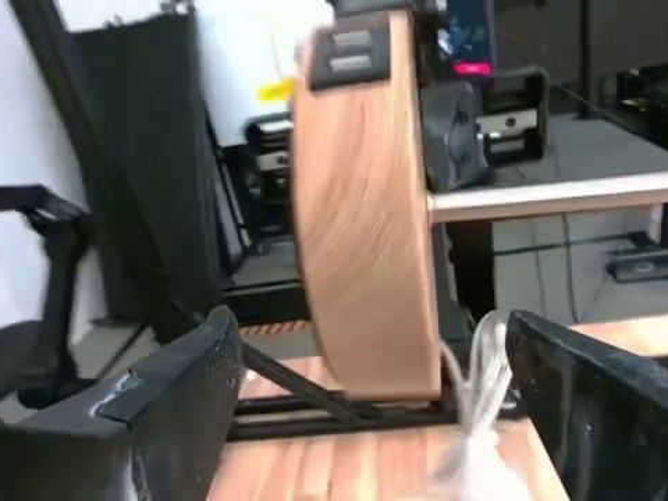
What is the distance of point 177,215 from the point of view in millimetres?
2606

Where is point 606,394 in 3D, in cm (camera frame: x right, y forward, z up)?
(4.4, 7.1, -2.3)

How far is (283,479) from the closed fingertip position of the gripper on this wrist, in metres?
0.57

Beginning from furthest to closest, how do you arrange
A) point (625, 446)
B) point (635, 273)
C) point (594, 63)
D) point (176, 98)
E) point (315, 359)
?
1. point (176, 98)
2. point (635, 273)
3. point (594, 63)
4. point (315, 359)
5. point (625, 446)

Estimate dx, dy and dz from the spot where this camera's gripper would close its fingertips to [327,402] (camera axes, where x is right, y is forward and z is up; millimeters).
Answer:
(-20, 525, -196)

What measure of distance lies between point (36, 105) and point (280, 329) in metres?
1.92

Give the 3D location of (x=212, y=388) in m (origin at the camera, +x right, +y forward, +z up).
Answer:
(-0.023, 0.085, -0.026)

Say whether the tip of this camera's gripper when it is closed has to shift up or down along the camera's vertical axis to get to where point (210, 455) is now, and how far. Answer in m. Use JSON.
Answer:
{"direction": "down", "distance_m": 0.020}

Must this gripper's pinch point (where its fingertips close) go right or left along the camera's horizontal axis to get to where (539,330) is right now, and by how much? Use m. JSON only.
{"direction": "right", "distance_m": 0.031}

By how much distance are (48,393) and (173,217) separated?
2090 mm

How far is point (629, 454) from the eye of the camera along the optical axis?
0.07 m

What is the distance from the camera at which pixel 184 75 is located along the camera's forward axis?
2459 millimetres

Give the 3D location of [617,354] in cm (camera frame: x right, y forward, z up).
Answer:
(5.1, 8.0, -1.9)

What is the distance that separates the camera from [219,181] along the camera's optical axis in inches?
117.94

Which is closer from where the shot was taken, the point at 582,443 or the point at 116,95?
the point at 582,443

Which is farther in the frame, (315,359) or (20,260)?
(20,260)

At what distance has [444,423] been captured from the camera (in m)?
0.62

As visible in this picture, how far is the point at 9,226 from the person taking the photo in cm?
238.2

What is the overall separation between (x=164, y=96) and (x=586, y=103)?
6.933 ft

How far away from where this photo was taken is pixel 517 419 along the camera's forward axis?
23.80 inches

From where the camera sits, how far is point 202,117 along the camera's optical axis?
8.418ft

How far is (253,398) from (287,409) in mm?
66

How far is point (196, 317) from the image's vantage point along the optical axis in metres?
0.60

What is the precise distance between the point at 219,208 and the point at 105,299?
975mm

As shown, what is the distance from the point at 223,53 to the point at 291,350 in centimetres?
177.2

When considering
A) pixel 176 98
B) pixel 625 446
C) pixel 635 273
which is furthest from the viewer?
pixel 176 98
